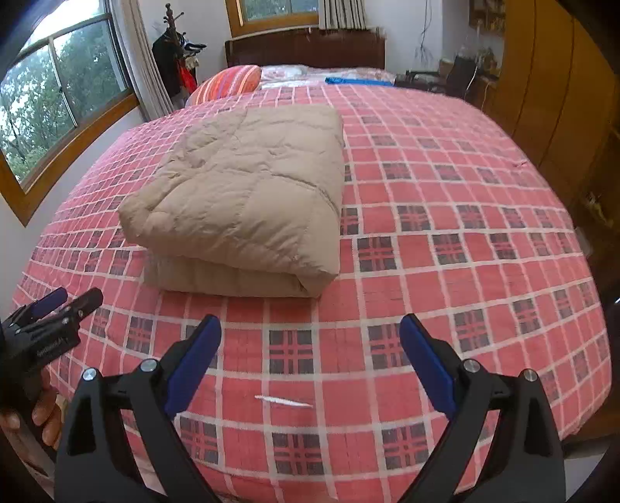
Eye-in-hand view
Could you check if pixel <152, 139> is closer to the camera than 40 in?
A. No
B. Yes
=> B. Yes
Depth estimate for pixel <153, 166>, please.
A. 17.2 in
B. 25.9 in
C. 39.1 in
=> A. 17.2 in
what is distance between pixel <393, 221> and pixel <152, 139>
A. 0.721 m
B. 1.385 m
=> A. 0.721 m
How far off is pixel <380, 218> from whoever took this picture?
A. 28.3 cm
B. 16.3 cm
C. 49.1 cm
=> A. 28.3 cm
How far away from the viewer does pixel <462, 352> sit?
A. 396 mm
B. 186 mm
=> B. 186 mm
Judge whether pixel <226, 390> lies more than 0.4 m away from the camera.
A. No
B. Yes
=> A. No
